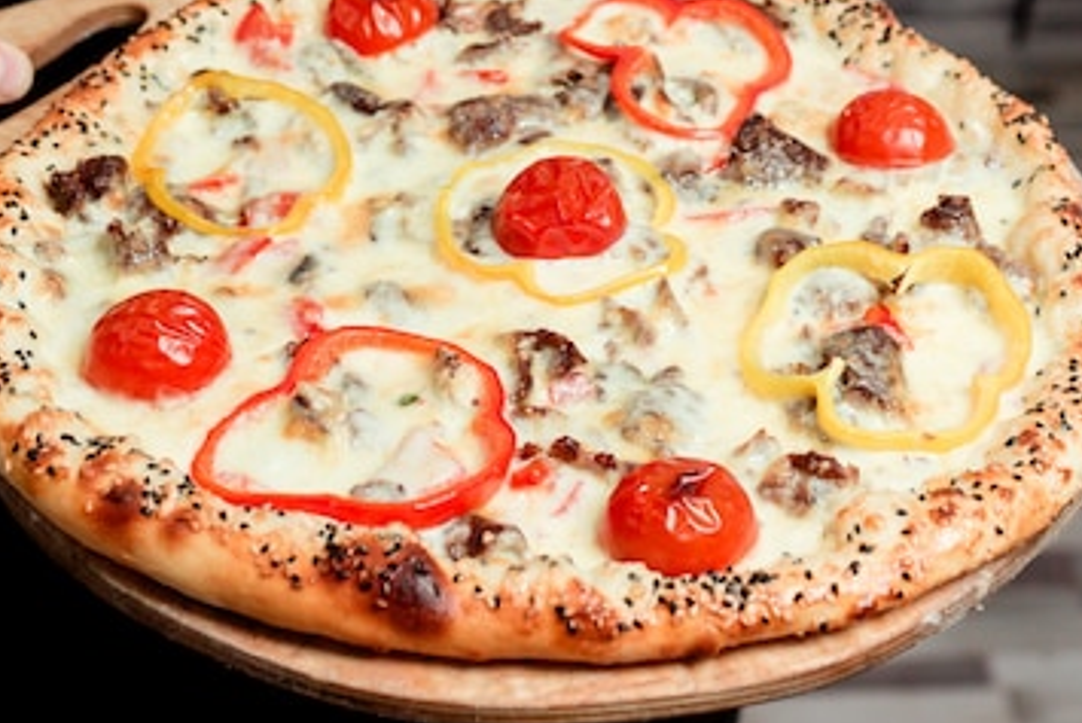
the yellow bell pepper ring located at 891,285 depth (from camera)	97.8 centimetres.
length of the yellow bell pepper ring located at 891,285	8.2 centimetres.
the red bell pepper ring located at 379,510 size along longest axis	8.2 centimetres.
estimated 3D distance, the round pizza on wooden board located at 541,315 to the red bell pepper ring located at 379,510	10.3 centimetres.
